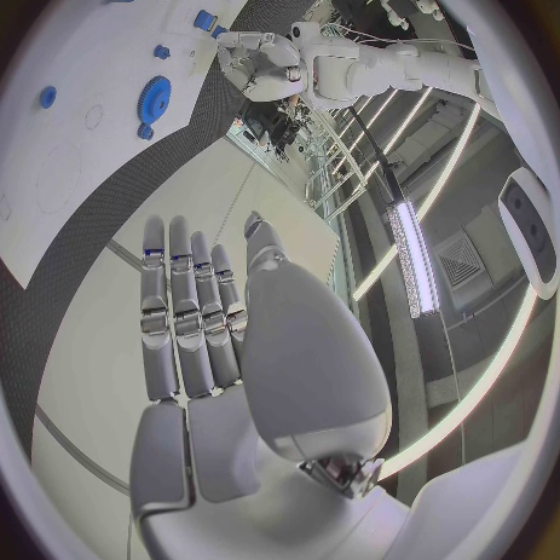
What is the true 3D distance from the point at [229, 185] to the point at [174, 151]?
87.4 cm
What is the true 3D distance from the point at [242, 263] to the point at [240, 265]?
2.4 cm
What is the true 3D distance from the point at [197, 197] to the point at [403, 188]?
367.6 cm
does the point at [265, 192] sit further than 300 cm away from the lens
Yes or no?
no
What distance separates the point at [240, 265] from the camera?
116.7 cm
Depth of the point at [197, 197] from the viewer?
101.6 cm
